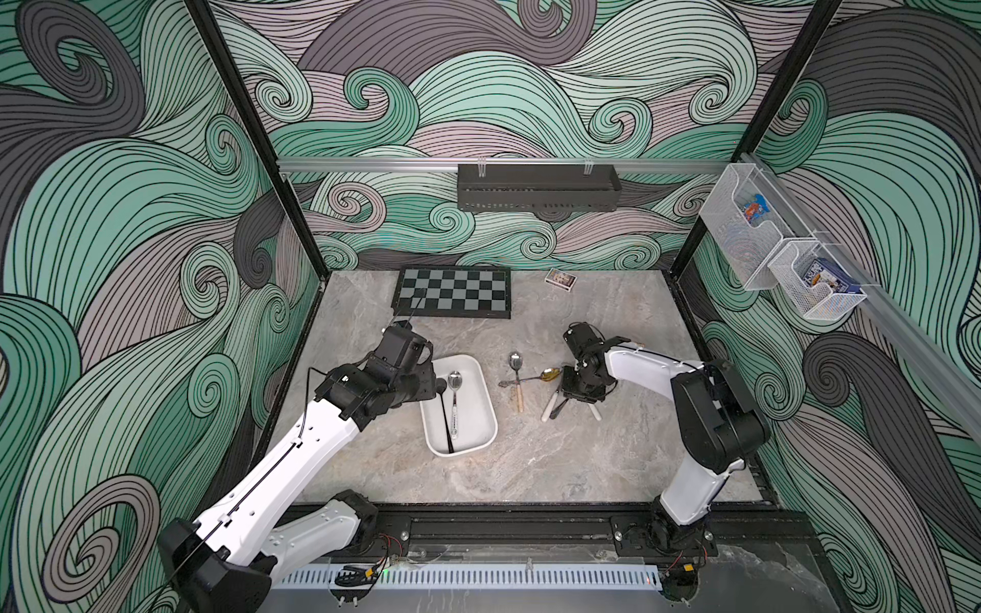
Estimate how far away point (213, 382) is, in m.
0.779
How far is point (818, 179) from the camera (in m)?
0.749
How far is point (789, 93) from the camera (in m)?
0.821
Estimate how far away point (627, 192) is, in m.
1.067
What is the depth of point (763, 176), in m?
0.850
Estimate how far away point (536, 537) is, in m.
0.762
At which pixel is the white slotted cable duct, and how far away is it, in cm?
(373, 576), 71.8 cm
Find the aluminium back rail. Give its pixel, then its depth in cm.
(505, 162), 95.4 cm
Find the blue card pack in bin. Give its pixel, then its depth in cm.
(818, 269), 68.6 cm
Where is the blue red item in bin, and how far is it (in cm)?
(754, 211), 85.1 cm
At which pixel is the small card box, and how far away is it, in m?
(565, 281), 1.199 m
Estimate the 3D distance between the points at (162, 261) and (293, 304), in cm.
46.2
